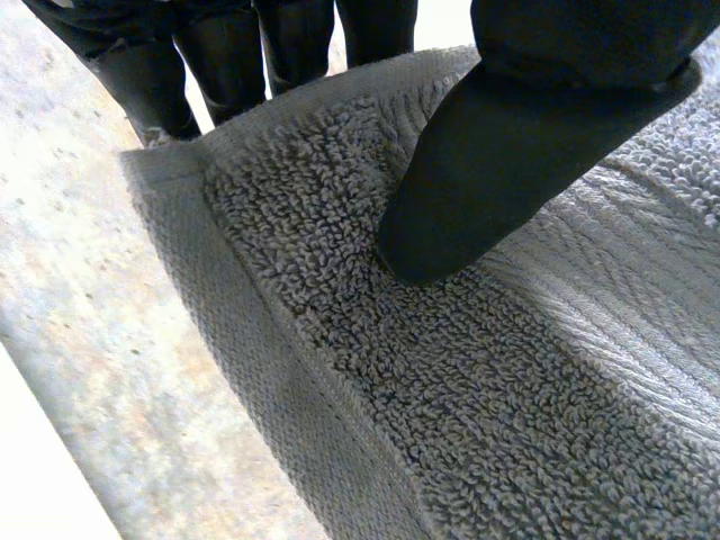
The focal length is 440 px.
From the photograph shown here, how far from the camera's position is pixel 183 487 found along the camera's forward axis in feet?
1.809

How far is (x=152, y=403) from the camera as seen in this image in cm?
55.7

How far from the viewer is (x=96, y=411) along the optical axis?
21.46 inches

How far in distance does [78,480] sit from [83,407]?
3.28 inches

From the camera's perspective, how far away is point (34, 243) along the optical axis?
21.93 inches

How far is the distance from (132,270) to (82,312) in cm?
7.8

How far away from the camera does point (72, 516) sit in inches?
18.64

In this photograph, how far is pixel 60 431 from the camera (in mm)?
535

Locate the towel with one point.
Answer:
[450, 393]

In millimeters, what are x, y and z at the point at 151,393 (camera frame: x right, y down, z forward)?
(-267, 152, 558)

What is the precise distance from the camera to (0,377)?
1.661ft

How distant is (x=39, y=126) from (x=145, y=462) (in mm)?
458

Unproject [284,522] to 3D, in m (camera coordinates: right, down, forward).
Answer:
(-0.099, 0.321, 0.565)

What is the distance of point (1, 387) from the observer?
49.7 centimetres

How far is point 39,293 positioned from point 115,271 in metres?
0.092

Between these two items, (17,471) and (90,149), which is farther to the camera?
(90,149)

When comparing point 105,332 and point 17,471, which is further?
point 105,332
